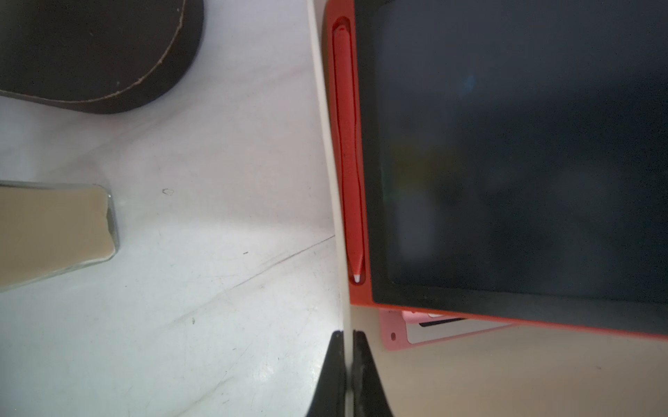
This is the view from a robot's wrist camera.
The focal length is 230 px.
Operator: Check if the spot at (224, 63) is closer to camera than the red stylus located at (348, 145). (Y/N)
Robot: N.
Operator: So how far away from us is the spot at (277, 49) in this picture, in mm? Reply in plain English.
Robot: Maybe 144 mm.
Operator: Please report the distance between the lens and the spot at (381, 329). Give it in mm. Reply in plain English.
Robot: Estimated at 151 mm.
